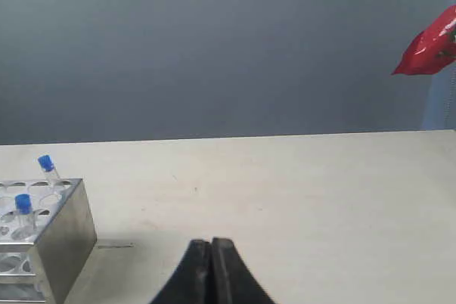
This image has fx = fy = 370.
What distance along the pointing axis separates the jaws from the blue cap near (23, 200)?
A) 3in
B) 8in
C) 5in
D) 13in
B
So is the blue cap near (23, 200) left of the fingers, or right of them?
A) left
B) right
A
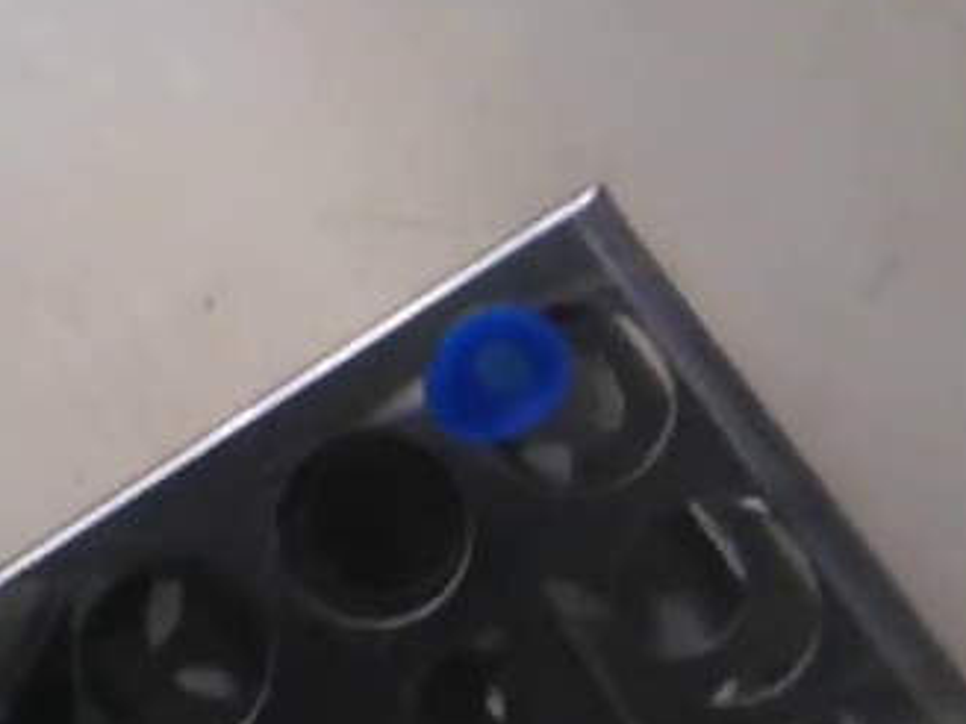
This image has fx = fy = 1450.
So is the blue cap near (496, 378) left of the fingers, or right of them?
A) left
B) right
B
